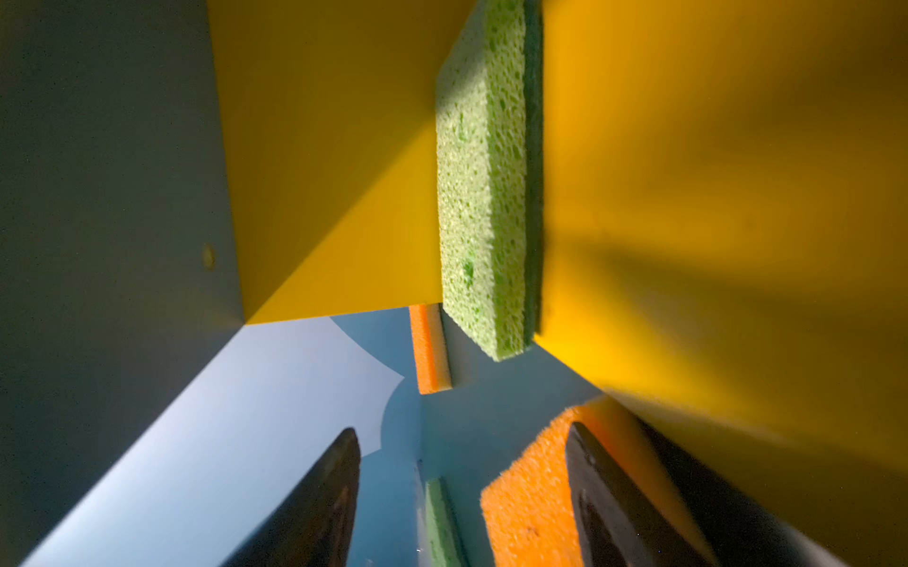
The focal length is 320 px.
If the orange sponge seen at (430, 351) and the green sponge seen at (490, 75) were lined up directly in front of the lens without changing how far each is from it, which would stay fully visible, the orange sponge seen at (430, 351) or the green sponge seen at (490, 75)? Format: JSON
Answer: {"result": "the green sponge"}
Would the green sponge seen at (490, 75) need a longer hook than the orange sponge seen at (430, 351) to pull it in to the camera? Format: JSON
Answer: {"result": "no"}
